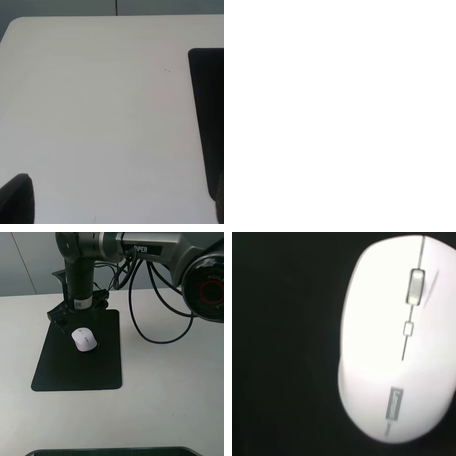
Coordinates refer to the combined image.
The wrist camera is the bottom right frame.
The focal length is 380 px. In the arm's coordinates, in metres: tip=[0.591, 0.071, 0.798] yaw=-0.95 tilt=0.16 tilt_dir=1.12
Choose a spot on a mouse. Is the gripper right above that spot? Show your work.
Mouse: at (407, 339)
Spot straight below the gripper: (389, 364)
Gap right in the image ≈ 0.007 m
Gap up in the image ≈ 0.010 m
Image right, in the arm's axes = (cos(yaw), sin(yaw)) = (cos(-0.95), sin(-0.95)) = (0.582, -0.813)
Image up, in the arm's axes = (-sin(yaw), cos(yaw)) = (0.813, 0.582)
Move = gap right · image right + gap up · image up = 0.007 · (0.582, -0.813) + 0.010 · (0.813, 0.582) = (0.012, 0.000) m
New position = tip + move = (0.591, 0.071) + (0.012, 0.000) = (0.603, 0.071) m
Length of the move = √(0.012² + 0.000²) = 0.012 m
Lined up (within 0.02 m)? 0.012 < 0.02, so yes
